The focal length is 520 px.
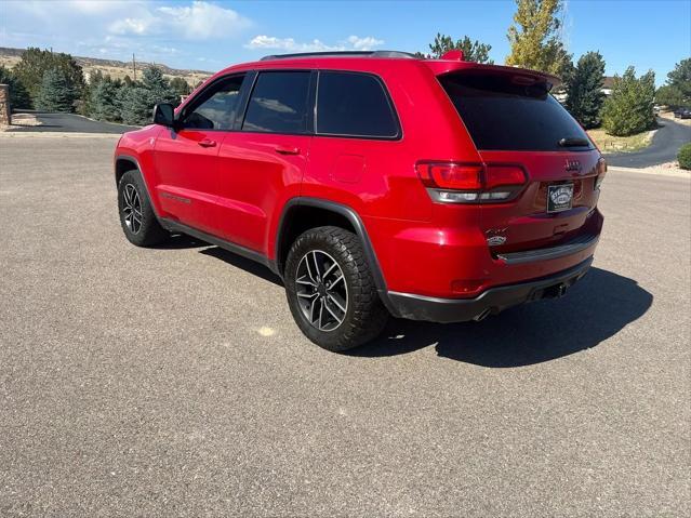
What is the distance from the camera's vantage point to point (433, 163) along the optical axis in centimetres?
270

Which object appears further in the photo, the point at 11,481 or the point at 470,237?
the point at 470,237

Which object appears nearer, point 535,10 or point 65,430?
point 65,430

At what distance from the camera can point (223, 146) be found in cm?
404

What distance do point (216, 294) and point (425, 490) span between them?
2614 millimetres

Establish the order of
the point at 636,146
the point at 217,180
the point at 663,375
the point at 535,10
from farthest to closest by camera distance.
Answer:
the point at 636,146
the point at 535,10
the point at 217,180
the point at 663,375

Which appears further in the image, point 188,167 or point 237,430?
point 188,167

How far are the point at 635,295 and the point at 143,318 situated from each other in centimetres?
429

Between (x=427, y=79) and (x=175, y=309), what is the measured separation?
2.49 meters

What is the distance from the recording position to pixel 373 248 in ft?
9.79

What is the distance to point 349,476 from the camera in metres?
2.32

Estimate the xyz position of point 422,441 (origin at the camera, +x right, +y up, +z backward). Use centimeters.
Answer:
(38, -90, -258)

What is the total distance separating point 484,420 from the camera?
2.79 metres

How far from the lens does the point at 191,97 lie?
4.52 meters

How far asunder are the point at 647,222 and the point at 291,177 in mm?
7381

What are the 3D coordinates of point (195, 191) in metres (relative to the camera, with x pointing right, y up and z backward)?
(-1.28, 0.57, -4.44)

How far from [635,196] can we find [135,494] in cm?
1256

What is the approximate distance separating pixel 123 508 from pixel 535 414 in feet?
6.81

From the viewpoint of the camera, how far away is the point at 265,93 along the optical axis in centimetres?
388

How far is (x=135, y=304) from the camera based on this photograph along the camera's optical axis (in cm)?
406

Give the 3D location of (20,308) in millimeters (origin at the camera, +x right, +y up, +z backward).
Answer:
(-2421, -370, -3888)

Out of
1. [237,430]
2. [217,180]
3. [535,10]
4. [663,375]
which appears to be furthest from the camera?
[535,10]

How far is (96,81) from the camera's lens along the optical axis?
124 feet
